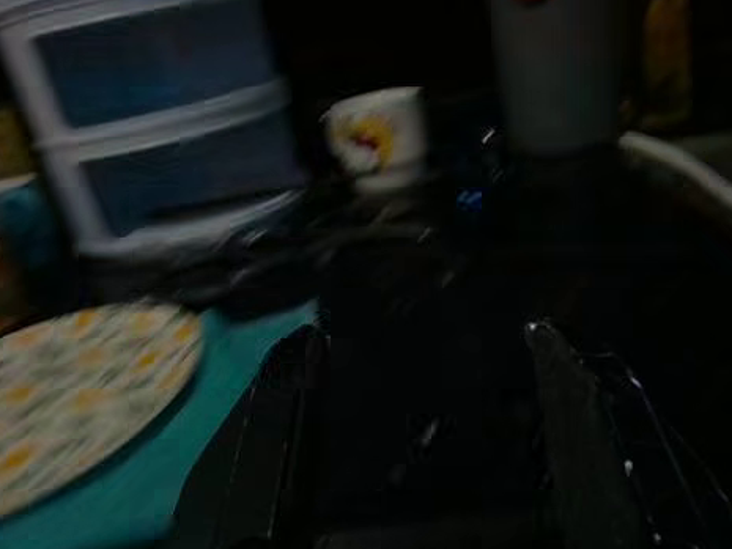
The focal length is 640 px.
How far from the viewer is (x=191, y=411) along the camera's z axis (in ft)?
1.015

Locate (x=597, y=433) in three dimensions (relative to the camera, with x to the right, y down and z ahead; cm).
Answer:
(2.9, 2.0, 7.9)

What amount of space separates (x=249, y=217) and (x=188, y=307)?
0.509ft

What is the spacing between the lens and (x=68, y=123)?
1.772 ft

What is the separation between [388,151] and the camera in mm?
596

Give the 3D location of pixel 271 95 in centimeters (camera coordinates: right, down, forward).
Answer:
(-8.5, -16.2, 57.8)

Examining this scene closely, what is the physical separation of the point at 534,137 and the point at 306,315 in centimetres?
34.5

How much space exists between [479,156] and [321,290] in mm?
296

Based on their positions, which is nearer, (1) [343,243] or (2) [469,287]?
(2) [469,287]

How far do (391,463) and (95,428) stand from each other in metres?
0.151

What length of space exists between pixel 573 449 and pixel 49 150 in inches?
22.57

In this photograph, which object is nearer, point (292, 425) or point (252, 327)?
point (292, 425)

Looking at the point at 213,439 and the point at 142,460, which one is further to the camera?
the point at 142,460

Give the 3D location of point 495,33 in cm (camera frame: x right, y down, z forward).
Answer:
(12.4, -23.2, 60.7)

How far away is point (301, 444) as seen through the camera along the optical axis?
0.263 ft

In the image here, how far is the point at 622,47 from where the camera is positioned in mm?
595

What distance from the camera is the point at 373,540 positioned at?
218 millimetres

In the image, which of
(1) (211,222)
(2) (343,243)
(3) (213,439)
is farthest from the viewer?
(1) (211,222)

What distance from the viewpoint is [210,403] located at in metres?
0.313

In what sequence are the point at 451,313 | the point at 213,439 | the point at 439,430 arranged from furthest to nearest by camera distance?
the point at 451,313 > the point at 439,430 > the point at 213,439

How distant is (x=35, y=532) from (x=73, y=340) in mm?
178

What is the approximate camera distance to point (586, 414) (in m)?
0.083

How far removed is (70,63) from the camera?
0.537 metres
